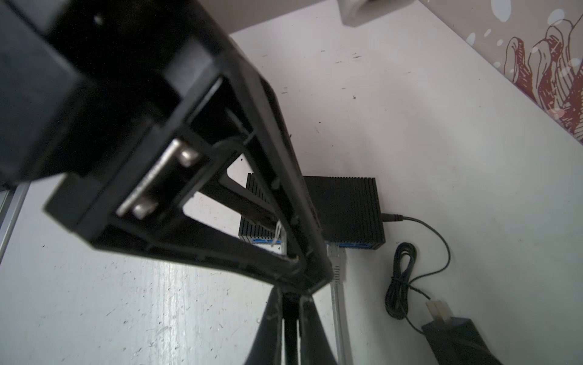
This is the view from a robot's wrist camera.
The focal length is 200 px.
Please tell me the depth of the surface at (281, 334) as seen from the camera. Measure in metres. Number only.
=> 0.068
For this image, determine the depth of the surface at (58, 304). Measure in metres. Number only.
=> 0.194
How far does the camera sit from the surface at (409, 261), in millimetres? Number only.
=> 198
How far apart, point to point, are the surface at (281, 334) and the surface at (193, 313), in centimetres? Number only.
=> 16.3
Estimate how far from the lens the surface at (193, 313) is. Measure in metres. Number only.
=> 0.189
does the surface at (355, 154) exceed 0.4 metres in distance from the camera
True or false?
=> False
